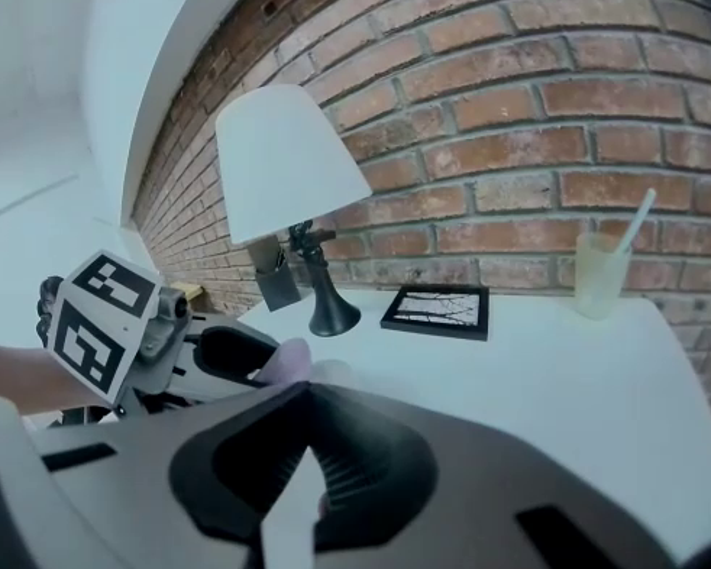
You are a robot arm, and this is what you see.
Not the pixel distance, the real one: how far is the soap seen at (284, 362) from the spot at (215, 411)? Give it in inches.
around 4.1 in
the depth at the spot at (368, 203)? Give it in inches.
around 14.5 in
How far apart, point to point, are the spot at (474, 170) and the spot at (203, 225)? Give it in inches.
around 33.4 in
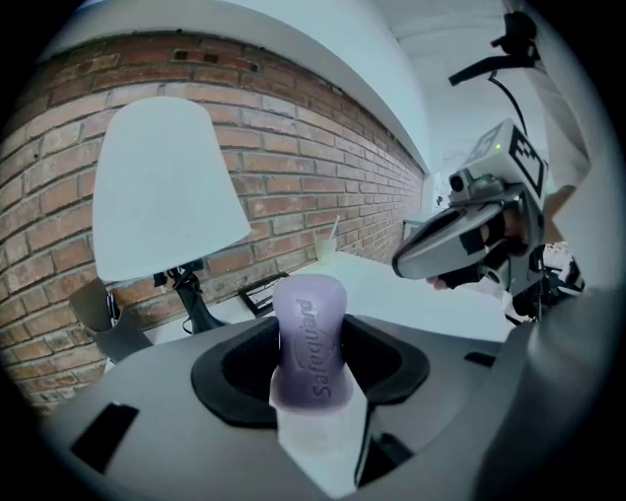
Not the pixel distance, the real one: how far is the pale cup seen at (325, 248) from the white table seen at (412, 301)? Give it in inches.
around 11.7 in
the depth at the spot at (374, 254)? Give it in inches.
around 38.5 in
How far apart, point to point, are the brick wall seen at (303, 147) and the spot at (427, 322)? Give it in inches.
around 21.9 in
